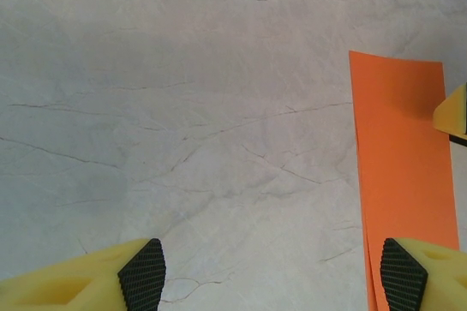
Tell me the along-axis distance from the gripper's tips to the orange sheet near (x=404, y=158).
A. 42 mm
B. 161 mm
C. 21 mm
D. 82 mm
B
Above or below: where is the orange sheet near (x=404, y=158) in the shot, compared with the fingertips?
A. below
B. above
B
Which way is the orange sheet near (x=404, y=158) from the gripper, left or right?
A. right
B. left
A
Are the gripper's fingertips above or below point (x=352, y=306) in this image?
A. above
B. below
A
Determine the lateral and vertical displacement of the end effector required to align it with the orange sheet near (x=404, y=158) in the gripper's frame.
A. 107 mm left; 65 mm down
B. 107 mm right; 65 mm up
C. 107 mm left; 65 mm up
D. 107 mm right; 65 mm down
D
